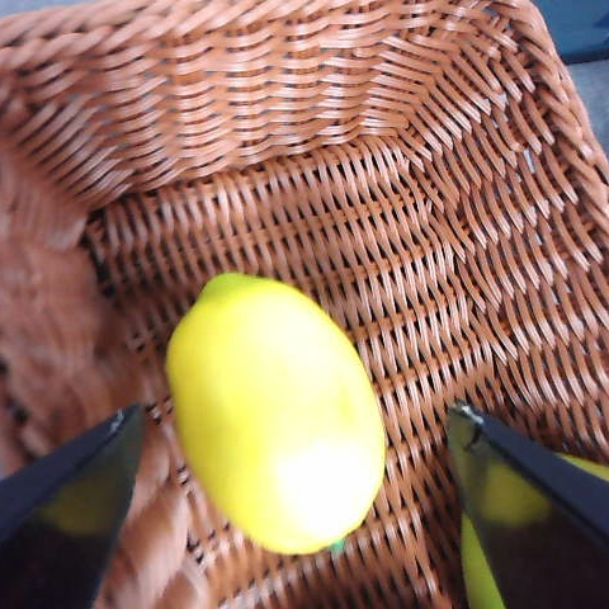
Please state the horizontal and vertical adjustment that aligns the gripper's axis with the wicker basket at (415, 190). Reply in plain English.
Getting the TCP in line with the wicker basket takes 48 mm right and 33 mm up.
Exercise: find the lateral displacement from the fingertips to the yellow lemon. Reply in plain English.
The lateral offset of the yellow lemon from the gripper fingertips is 5 mm left.
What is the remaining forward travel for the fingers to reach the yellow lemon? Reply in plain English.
Projected onto the approach axis, the distance from the fingertips to the yellow lemon comes to 14 mm.
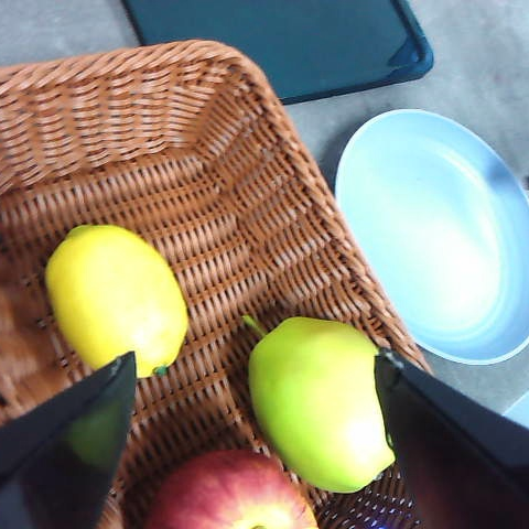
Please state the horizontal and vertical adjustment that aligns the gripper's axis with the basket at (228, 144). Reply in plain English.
Getting the TCP in line with the basket takes 18 mm left and 33 mm up.
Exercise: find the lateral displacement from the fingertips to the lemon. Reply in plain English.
The lateral offset of the lemon from the gripper fingertips is 62 mm left.
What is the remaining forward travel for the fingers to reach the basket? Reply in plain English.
Projected onto the approach axis, the distance from the fingertips to the basket comes to 205 mm.
